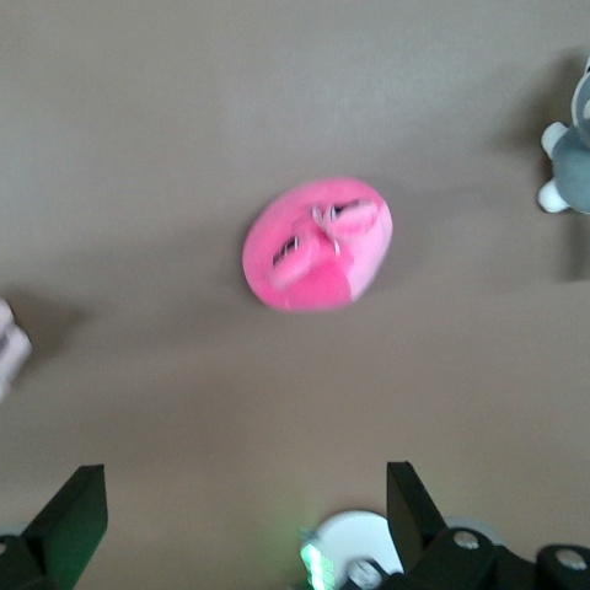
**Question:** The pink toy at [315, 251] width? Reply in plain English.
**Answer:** The pink toy at [315, 251] measures 6.8 inches across.

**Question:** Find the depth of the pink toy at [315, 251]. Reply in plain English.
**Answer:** From where the picture was taken, the pink toy at [315, 251] is about 18.8 inches away.

